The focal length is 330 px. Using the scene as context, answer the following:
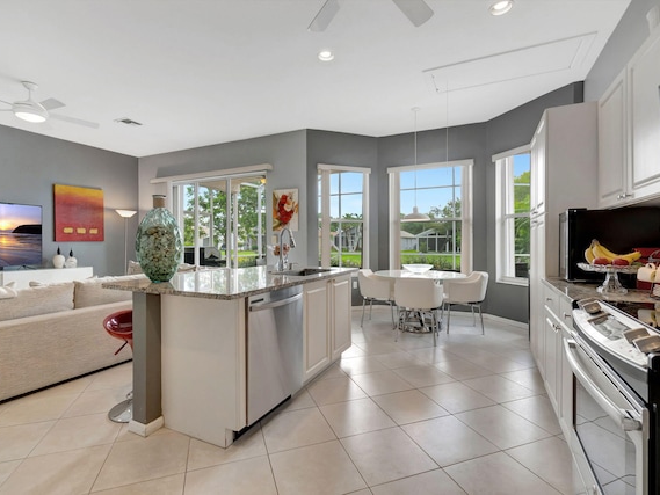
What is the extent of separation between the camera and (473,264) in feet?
16.7

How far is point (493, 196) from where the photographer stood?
4.84 m

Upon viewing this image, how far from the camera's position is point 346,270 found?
309cm

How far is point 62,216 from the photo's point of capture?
5715 millimetres

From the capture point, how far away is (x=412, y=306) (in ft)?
12.4

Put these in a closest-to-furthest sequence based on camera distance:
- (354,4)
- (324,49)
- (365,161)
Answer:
(354,4) → (324,49) → (365,161)

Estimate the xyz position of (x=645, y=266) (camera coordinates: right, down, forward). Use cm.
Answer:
(172, 10, 178)

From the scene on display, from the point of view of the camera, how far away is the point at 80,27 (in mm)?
2703

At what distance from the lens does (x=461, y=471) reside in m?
1.70

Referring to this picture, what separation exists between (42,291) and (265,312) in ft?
6.55

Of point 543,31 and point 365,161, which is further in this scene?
point 365,161

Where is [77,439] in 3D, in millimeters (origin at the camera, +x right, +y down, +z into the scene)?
(-1491, 1138, 1982)

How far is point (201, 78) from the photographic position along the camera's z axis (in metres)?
3.57

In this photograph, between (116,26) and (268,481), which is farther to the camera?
(116,26)

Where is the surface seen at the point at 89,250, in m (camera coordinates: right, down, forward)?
(-4.37, 0.06, 6.12)

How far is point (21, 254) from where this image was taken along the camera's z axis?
519cm

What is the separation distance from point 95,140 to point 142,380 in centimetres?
544

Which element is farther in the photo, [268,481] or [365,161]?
[365,161]

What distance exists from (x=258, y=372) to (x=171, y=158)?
19.0ft

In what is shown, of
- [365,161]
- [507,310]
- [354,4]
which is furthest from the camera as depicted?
[365,161]

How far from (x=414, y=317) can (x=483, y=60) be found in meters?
3.26

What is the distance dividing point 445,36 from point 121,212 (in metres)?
6.06

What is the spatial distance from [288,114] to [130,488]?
169 inches
